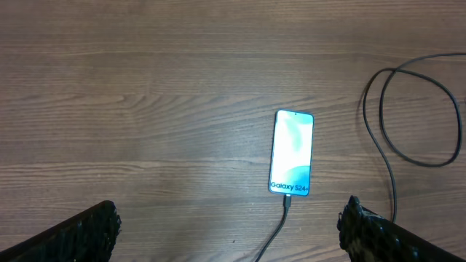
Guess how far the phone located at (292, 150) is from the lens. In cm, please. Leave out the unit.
44.7

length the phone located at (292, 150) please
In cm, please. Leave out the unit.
15.8

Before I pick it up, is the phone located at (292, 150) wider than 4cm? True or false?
True

